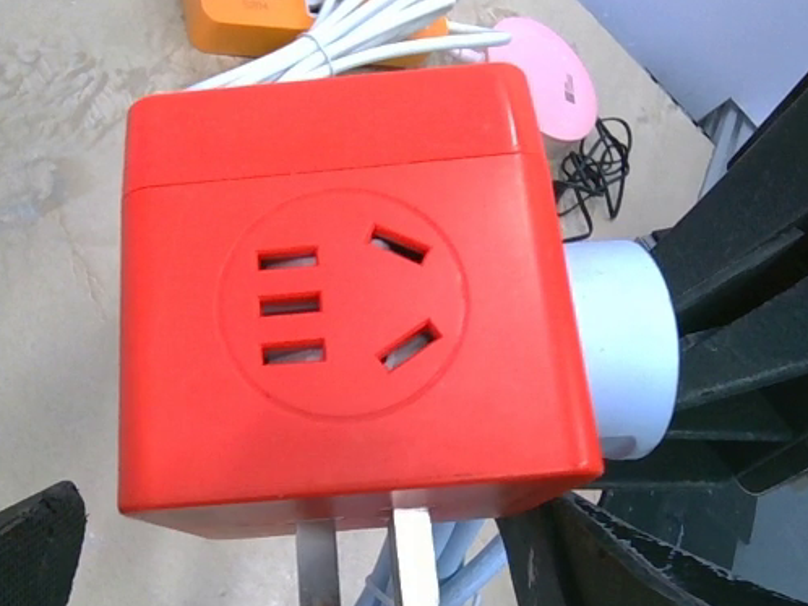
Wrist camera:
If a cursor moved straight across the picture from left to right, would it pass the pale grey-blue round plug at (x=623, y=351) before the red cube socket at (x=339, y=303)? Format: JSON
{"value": "no"}

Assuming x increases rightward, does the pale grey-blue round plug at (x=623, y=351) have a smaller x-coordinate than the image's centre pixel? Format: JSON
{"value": "no"}

